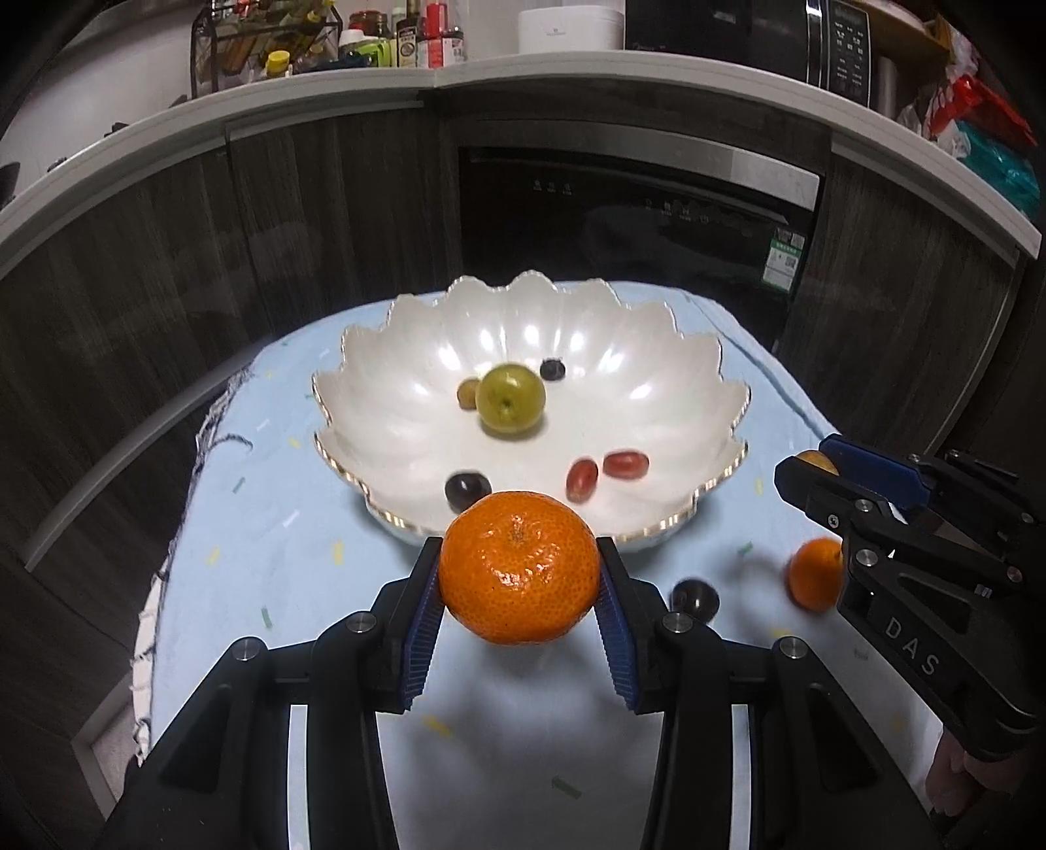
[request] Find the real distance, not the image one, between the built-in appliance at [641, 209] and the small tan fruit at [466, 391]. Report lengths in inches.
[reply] Estimated: 16.1 inches.
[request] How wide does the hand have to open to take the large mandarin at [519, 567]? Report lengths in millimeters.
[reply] It measures about 41 millimeters.
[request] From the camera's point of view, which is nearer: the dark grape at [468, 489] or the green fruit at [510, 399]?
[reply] The dark grape, by the look of it.
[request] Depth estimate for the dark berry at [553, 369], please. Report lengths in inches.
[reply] Approximately 12.8 inches.
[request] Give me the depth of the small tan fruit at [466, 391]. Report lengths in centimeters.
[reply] Somewhere near 29.6 centimeters.
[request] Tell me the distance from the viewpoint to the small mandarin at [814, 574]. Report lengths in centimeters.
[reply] Depth: 17.3 centimeters.
